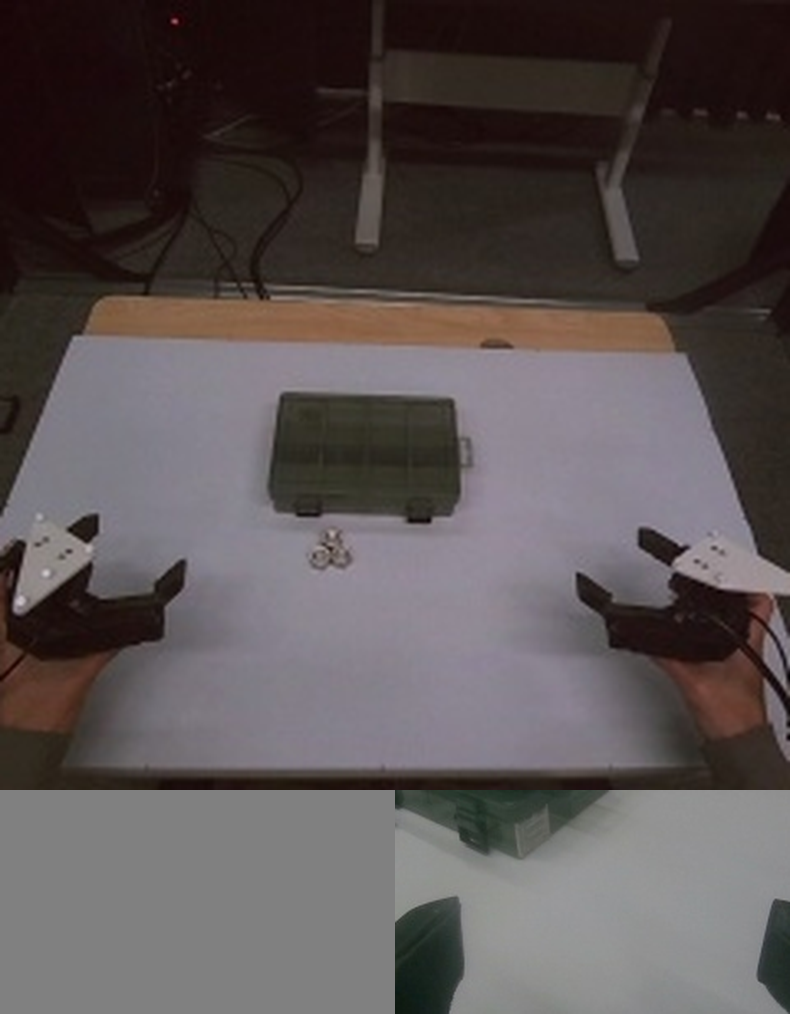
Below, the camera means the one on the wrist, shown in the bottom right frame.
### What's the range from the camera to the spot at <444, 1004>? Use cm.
7.7 cm.

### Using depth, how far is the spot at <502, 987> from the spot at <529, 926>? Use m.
0.043 m.

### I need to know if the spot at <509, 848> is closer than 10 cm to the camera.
No.

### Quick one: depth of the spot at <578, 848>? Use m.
0.276 m.

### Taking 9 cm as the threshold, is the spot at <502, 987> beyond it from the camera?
Yes.

